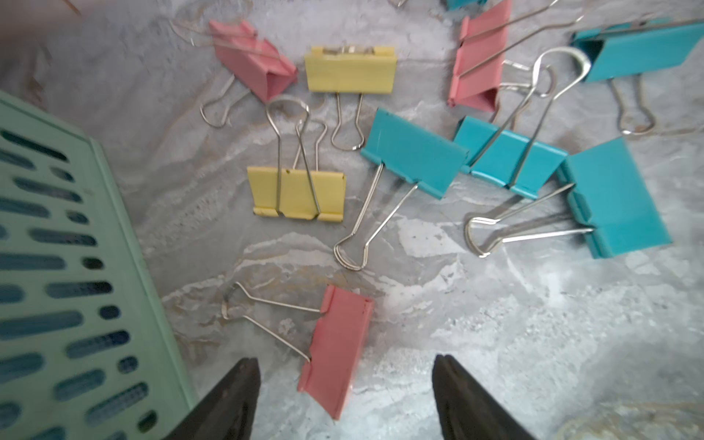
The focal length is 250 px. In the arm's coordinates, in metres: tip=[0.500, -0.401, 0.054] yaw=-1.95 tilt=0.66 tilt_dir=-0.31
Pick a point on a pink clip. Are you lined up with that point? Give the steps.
Pink clip: pixel (334, 343)
Spot straight below the gripper: (348, 349)
Gap right in the image ≈ -0.006 m
Gap up in the image ≈ 0.002 m
Image right, in the arm's axes = (cos(yaw), sin(yaw)) = (cos(-1.95), sin(-1.95)) = (-0.370, -0.929)
Image up, in the arm's axes = (-sin(yaw), cos(yaw)) = (0.929, -0.370)
Move = gap right * image right + gap up * image up = -0.006 * (-0.370, -0.929) + 0.002 * (0.929, -0.370) = (0.004, 0.005) m
Goal = tip + move = (0.500, -0.401) + (0.004, 0.005) = (0.504, -0.396) m
Length of the move = sqrt(0.004^2 + 0.005^2) = 0.006 m
Lined up (within 0.02 m)? 0.006 < 0.02, so yes
